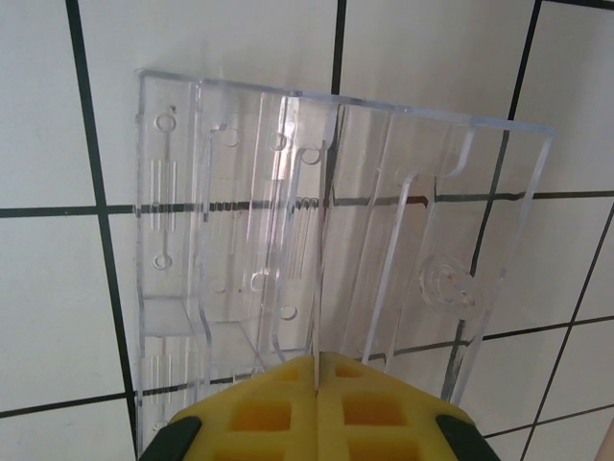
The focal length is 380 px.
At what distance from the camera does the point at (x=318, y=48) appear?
16.0cm
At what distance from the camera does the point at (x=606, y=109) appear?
21.5cm
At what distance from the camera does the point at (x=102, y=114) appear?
14.6cm
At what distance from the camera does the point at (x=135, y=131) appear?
15.1cm
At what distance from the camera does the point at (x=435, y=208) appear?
20.6cm
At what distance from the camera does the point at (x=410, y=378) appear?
25.0cm
